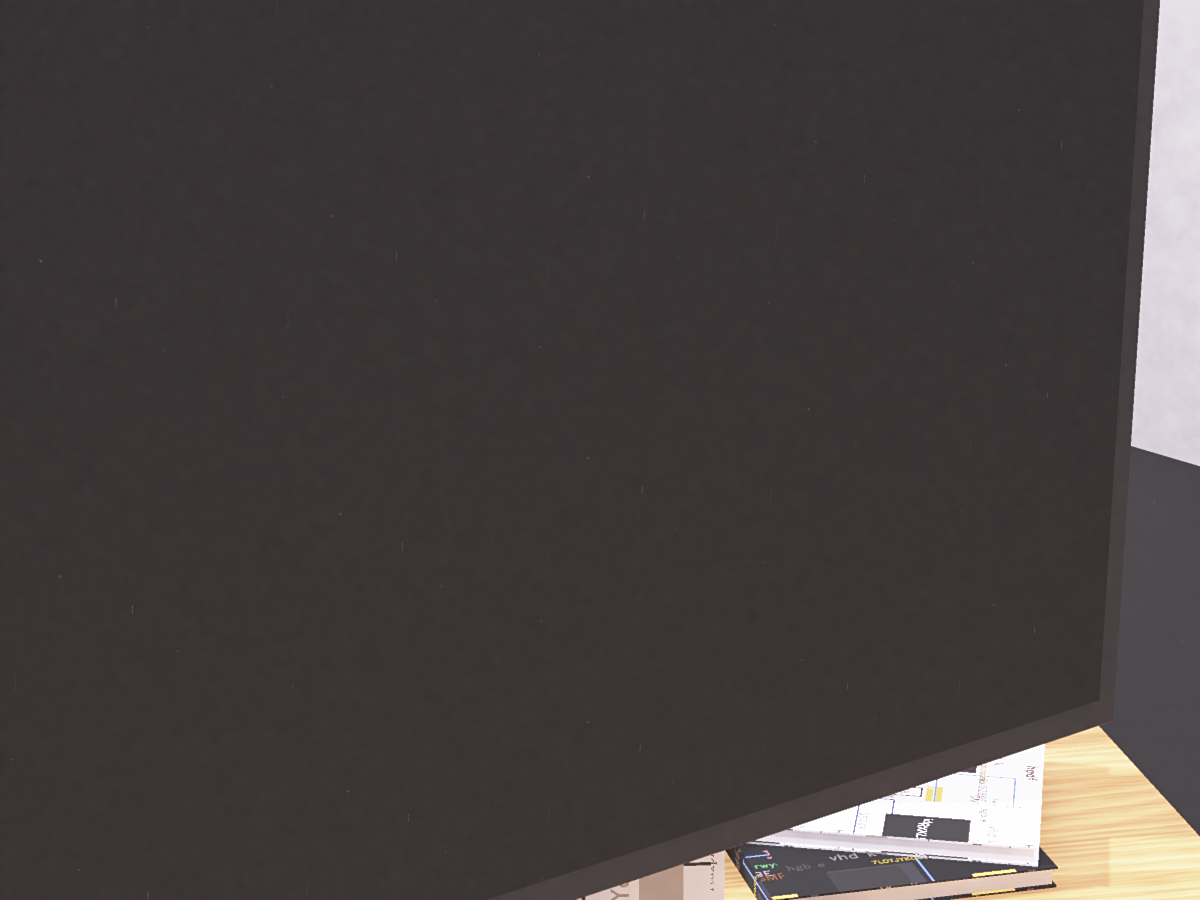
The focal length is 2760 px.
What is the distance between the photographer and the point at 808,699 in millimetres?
982

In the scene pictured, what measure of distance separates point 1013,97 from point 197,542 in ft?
1.112

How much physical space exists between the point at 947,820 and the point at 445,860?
42.6cm

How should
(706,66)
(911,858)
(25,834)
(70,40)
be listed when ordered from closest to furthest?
(70,40), (25,834), (706,66), (911,858)

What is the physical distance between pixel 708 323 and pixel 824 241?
0.175ft

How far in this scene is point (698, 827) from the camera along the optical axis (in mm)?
966

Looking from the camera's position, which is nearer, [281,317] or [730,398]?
[281,317]

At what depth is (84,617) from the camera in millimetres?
798

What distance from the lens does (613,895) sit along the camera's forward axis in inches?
44.96

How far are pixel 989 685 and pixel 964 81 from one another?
0.765 ft

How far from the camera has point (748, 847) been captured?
1.264 m

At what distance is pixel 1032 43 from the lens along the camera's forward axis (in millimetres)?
964

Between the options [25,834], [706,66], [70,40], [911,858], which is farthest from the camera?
[911,858]

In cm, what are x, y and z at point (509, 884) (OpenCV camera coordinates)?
(-3.0, 14.5, 92.1)

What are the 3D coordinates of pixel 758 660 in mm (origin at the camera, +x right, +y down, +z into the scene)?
(55, 73, 962)

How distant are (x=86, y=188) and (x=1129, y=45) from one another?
0.410 meters

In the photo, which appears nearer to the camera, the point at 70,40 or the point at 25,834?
the point at 70,40

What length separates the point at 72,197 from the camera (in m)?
0.762

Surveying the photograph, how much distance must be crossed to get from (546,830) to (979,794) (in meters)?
0.423

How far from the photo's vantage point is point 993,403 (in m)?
0.999

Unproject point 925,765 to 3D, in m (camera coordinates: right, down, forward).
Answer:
(0.121, 0.117, 1.027)

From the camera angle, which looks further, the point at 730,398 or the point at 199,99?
the point at 730,398

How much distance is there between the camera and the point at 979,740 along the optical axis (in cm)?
104.2
